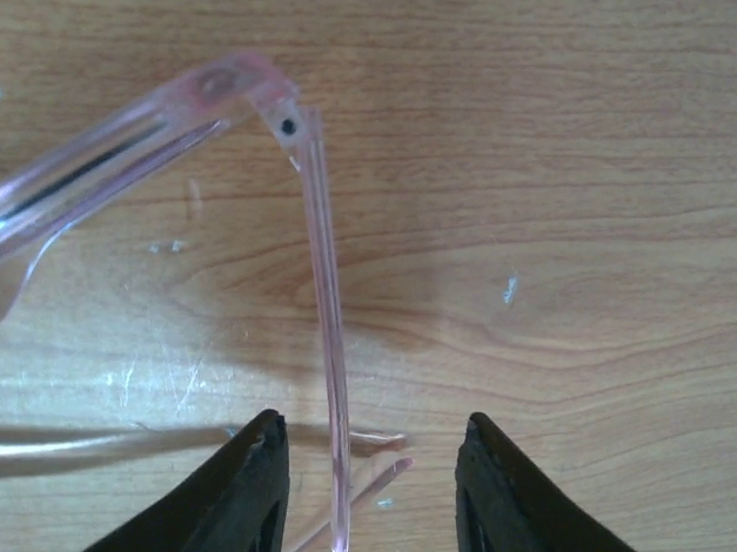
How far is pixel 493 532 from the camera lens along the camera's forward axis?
0.227 feet

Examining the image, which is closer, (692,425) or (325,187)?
(325,187)

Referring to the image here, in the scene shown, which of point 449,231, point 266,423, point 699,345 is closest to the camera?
point 266,423

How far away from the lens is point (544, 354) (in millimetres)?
119

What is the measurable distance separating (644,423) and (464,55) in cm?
11.5

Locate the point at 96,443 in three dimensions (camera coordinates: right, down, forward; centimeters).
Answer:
(-6.3, 3.9, 10.7)

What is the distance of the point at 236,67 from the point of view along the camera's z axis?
0.274 ft

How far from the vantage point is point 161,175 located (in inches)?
3.47

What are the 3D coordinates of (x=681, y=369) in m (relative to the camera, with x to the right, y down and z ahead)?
(0.088, 0.026, 0.129)

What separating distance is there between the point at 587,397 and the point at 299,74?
11.0cm

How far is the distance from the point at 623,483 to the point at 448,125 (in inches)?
4.87

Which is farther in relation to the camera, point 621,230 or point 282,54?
point 621,230

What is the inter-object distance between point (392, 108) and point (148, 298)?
6.4 cm

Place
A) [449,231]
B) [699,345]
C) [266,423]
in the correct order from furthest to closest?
[699,345], [449,231], [266,423]

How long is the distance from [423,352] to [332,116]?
0.059 meters

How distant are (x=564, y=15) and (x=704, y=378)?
108mm

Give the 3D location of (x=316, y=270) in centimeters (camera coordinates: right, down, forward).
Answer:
(-1.1, -0.1, 10.0)

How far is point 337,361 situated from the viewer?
109 mm

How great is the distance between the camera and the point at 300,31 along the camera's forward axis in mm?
83

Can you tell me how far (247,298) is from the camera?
0.328 ft

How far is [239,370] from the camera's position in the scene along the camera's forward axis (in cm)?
10.6

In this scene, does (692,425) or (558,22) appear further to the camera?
(692,425)

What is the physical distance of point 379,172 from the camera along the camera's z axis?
3.73 inches
